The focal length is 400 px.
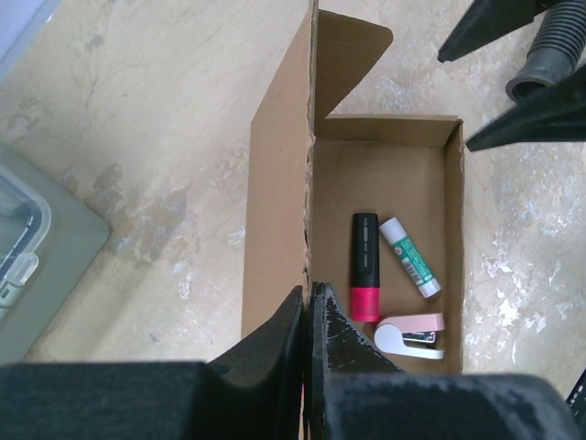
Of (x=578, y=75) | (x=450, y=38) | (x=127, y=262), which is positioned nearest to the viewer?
(x=578, y=75)

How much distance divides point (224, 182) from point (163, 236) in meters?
0.088

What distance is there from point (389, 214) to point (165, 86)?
0.945 ft

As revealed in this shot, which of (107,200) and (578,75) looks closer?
(578,75)

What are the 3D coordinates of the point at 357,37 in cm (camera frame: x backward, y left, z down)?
(-22.2, -3.7, -10.4)

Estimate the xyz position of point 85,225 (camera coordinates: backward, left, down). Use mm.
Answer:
(-399, 197, 6)

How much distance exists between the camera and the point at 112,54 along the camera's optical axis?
47.7cm

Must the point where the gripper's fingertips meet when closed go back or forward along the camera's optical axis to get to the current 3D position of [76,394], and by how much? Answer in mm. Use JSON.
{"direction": "back", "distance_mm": 113}

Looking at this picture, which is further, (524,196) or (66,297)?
(66,297)

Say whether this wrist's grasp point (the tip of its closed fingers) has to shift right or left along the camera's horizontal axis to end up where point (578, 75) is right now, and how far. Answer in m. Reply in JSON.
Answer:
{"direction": "right", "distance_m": 0.116}

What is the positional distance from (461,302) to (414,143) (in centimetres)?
16.3

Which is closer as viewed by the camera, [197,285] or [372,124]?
[372,124]

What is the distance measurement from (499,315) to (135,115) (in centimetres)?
44.2

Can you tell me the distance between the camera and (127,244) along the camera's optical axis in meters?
0.446

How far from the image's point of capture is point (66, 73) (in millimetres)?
485

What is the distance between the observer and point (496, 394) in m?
0.031

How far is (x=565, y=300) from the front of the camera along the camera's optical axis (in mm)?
355

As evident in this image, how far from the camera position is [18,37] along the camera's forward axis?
0.505m

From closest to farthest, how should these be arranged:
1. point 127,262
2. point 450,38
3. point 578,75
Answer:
point 578,75, point 450,38, point 127,262

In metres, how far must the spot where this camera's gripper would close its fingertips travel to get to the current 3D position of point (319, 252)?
0.255

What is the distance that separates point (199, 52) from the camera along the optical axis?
456 mm

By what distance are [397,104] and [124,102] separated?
0.306m

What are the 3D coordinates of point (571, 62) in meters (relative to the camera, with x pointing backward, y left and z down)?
(-0.337, -0.257, -0.145)

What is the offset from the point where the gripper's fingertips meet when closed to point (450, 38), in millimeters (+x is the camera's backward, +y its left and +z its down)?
(-78, -86, -134)

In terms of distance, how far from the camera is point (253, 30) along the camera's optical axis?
447 millimetres

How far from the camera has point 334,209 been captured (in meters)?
0.405

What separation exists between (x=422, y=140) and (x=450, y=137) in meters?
0.027
